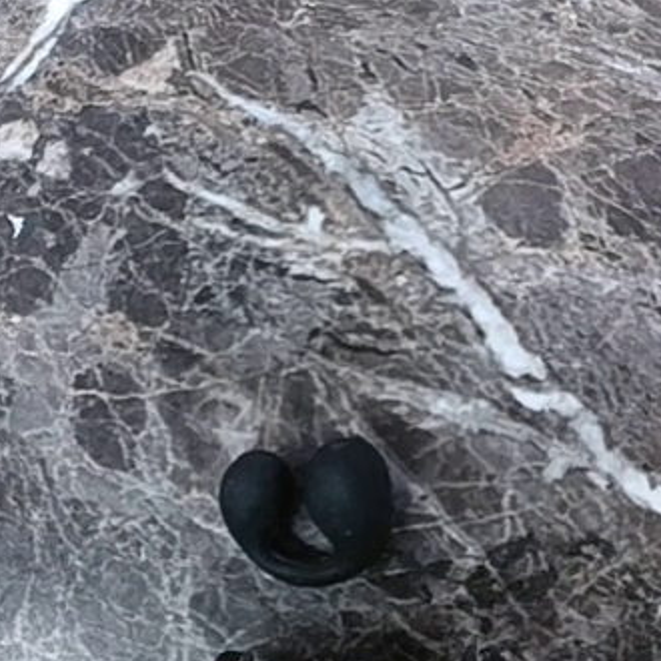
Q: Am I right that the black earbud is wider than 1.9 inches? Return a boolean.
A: false
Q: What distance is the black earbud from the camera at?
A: approx. 3.8 inches
